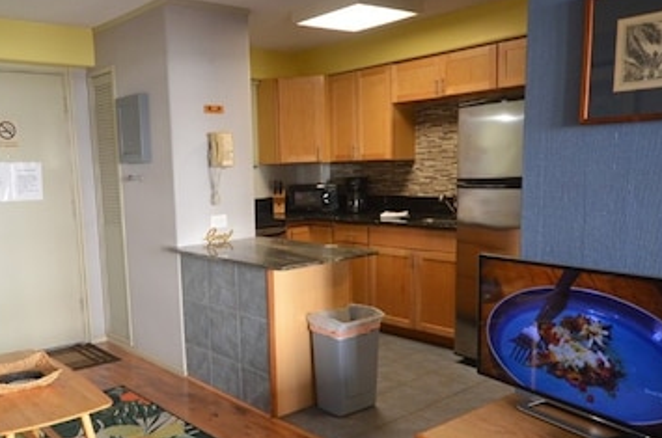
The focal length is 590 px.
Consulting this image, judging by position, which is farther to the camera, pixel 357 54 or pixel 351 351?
pixel 357 54

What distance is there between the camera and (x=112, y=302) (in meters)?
4.56

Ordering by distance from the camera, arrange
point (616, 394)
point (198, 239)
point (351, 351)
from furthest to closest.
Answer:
point (198, 239)
point (351, 351)
point (616, 394)

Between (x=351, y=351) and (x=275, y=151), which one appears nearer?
(x=351, y=351)

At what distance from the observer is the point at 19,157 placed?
416 centimetres

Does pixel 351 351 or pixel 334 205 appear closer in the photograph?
pixel 351 351

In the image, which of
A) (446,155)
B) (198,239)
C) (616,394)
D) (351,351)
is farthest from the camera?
(446,155)

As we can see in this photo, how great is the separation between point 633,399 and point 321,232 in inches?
147

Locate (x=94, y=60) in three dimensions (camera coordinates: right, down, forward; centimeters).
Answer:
(-180, -120, 431)

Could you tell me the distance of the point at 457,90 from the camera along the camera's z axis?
14.9ft

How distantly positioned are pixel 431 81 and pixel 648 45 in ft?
9.22

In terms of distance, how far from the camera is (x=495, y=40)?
14.3 ft

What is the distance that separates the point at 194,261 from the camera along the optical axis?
367 cm

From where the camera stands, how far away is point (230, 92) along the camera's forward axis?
4.01m

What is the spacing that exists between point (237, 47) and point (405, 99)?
149 cm

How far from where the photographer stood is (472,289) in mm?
4160

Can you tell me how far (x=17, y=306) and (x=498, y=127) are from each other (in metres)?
3.68

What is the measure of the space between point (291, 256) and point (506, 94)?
2.11m

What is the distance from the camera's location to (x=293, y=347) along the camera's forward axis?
330cm

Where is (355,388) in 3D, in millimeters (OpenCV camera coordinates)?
(122, 947, 3305)

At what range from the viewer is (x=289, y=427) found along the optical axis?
3.13 m

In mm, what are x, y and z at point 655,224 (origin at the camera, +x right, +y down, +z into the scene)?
(962, 24, 1981)

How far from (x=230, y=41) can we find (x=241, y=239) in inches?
52.9
